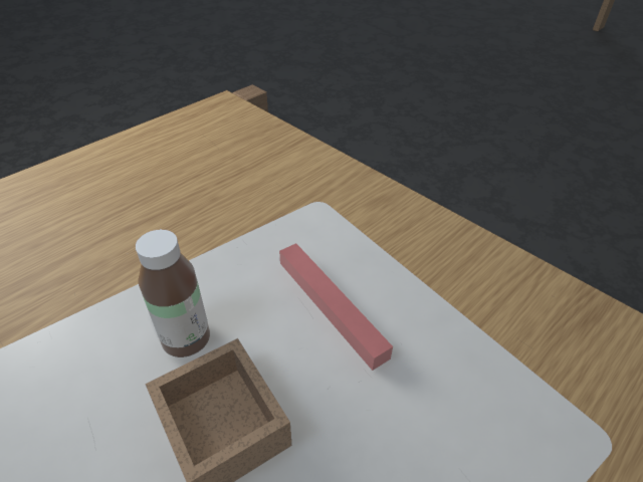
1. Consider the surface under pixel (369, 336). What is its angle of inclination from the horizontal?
0°
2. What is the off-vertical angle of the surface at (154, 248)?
90°
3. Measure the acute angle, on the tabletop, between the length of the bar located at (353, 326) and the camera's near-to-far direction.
35°
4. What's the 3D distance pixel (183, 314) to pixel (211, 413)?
80 mm
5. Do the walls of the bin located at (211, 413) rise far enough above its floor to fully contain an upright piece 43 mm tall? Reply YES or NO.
NO
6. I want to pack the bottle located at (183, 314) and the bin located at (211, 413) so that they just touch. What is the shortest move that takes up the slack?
32 mm
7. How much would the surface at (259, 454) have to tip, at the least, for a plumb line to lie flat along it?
0°
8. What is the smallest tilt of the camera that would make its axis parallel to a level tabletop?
43°
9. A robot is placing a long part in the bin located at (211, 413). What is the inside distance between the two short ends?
69 mm
